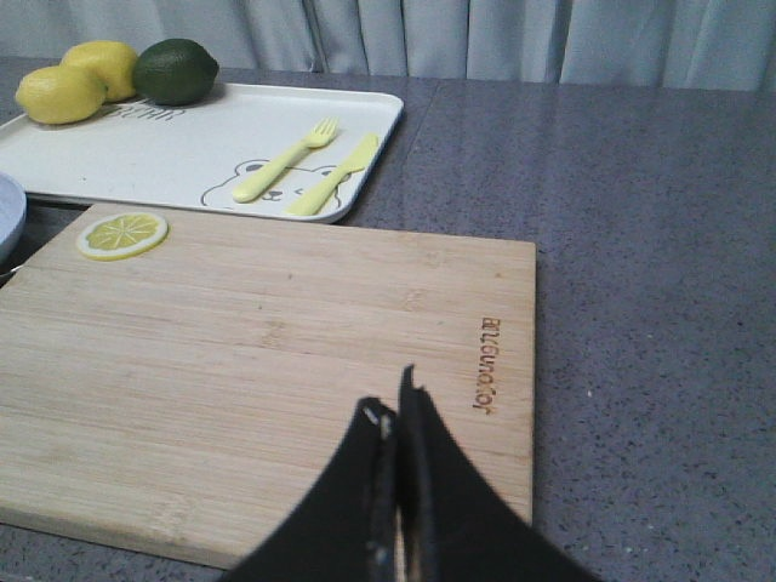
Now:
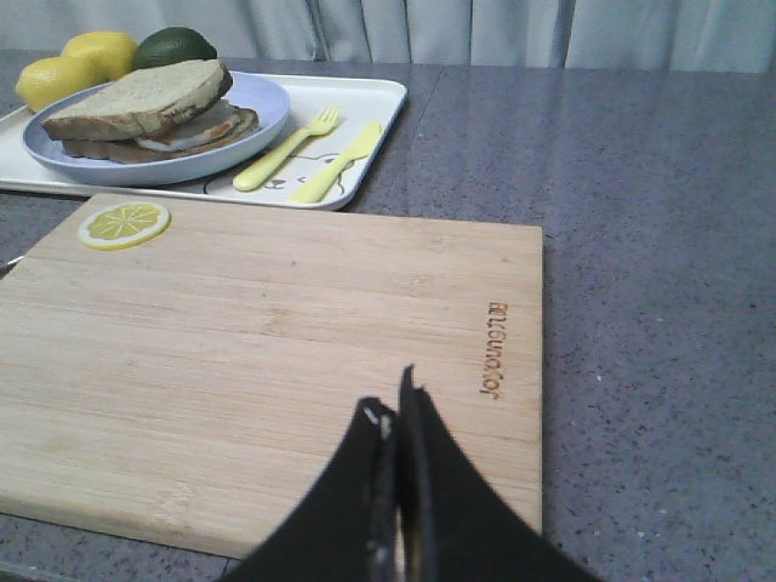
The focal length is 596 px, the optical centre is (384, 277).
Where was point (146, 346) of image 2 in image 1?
[143, 357]
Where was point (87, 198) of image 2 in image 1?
[87, 207]
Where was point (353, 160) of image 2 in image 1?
[350, 173]
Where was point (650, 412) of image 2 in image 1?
[639, 428]
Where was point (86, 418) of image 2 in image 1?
[83, 429]
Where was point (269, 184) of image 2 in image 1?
[267, 196]
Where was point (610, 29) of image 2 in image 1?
[604, 46]
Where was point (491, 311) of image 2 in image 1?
[484, 326]
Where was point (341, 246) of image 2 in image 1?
[337, 259]
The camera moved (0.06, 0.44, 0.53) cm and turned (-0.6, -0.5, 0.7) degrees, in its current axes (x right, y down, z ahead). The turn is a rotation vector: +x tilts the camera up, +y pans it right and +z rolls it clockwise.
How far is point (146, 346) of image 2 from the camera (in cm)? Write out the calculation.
In image 1: (143, 357)
Lens distortion: small
Corrected for the turn = (143, 357) rotated by (0.6, 0.5, -0.7) degrees = (150, 353)
Parallax in y = 353 - 346 = 7 px, too small to triangulate
Depth by eye ≈ 31.8 cm
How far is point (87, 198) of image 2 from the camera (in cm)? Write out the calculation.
In image 1: (87, 207)
Lens distortion: small
Corrected for the turn = (87, 207) rotated by (0.6, 0.5, -0.7) degrees = (92, 205)
Parallax in y = 205 - 198 = 7 px, too small to triangulate
Depth by eye ≈ 47.9 cm
